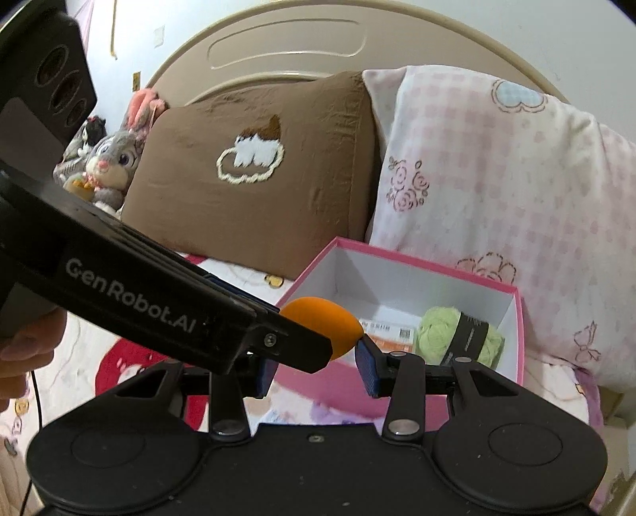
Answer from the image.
(1) What's the depth to the surface at [80, 137]? Tell me briefly.
Solution: From the lens, the surface at [80, 137] is about 42.2 inches away.
(2) What's the depth to the surface at [255, 196]? Tell me briefly.
Solution: From the lens, the surface at [255, 196] is about 18.8 inches away.
(3) What's the depth to the surface at [204, 33]? Tell me briefly.
Solution: From the lens, the surface at [204, 33] is about 20.0 inches away.
(4) What's the depth to the surface at [561, 246]? Tell me briefly.
Solution: From the lens, the surface at [561, 246] is about 11.7 inches away.
(5) What's the depth to the surface at [200, 324]? Tell me briefly.
Solution: From the lens, the surface at [200, 324] is about 2.6 inches away.
(6) What's the depth to the surface at [425, 320]? Tell me briefly.
Solution: From the lens, the surface at [425, 320] is about 14.8 inches away.
(7) Find the depth of the surface at [260, 156]. Tell me briefly.
Solution: Relative to the camera, the surface at [260, 156] sits at a depth of 18.0 inches.
